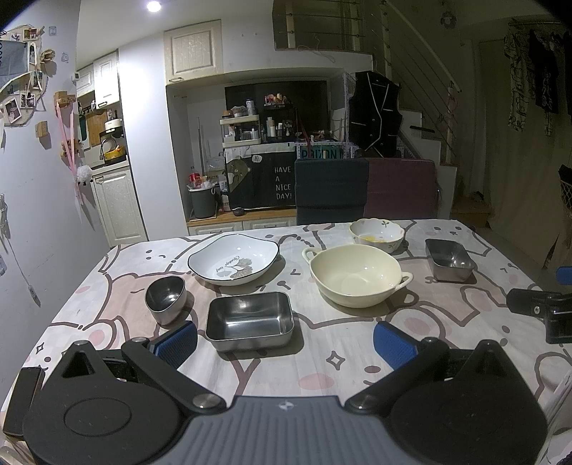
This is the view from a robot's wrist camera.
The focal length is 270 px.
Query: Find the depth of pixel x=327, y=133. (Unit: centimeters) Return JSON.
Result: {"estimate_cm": 223.7}
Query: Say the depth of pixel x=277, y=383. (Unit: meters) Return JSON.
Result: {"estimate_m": 0.347}
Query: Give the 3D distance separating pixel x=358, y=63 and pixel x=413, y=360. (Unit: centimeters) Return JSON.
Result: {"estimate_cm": 230.8}
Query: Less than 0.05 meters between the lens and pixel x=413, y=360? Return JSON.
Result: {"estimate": false}
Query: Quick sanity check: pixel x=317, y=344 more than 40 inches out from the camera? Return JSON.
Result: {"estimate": false}
